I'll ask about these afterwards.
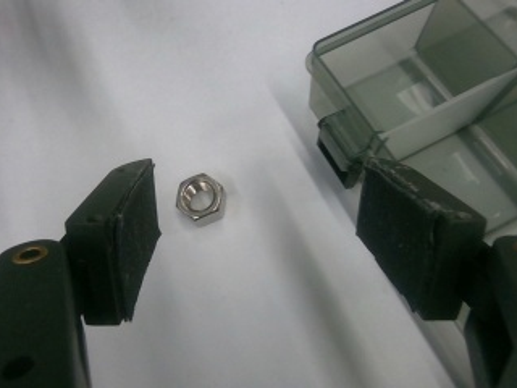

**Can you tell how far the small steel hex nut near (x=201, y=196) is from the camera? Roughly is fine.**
around 17 cm

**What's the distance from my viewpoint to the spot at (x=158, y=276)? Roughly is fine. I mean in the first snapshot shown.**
around 16 cm

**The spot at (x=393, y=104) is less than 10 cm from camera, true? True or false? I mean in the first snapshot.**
false

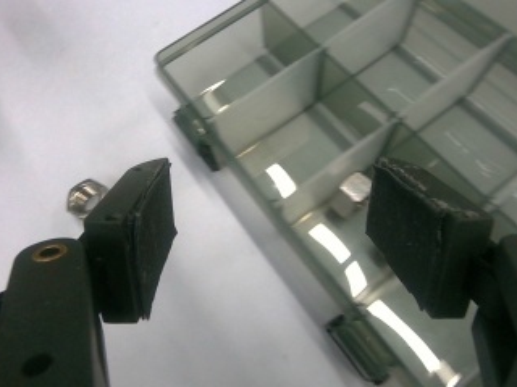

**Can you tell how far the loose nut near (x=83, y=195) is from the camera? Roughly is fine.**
around 18 cm

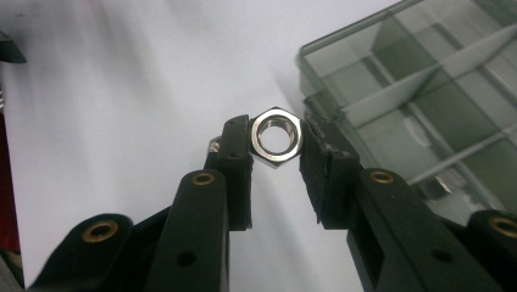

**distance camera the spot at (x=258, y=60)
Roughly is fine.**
around 21 cm

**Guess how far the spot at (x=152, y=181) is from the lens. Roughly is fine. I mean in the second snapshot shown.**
around 9 cm

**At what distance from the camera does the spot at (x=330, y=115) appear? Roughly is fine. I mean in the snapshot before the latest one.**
around 19 cm

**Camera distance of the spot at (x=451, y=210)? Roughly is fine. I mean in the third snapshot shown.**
around 16 cm

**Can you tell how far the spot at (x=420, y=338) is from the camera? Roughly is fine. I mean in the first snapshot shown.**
around 14 cm

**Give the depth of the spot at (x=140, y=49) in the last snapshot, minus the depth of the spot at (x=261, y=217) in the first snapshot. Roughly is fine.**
7 cm

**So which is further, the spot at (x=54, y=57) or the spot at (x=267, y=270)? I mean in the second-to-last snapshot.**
the spot at (x=54, y=57)

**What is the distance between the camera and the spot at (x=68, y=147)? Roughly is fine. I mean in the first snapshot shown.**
around 19 cm

